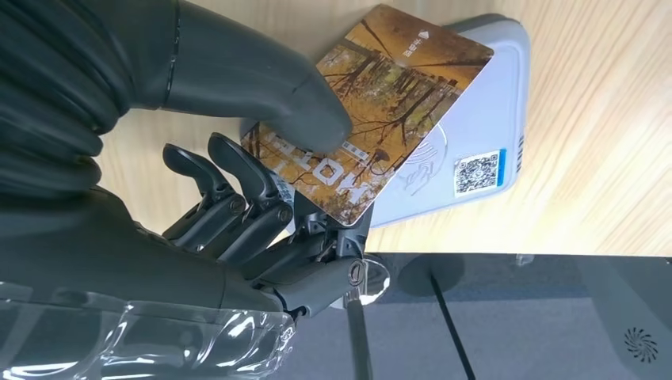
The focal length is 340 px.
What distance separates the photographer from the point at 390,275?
3.252ft

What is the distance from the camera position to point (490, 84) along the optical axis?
15.6cm

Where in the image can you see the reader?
[475,119]

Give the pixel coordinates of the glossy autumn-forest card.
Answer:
(372, 111)
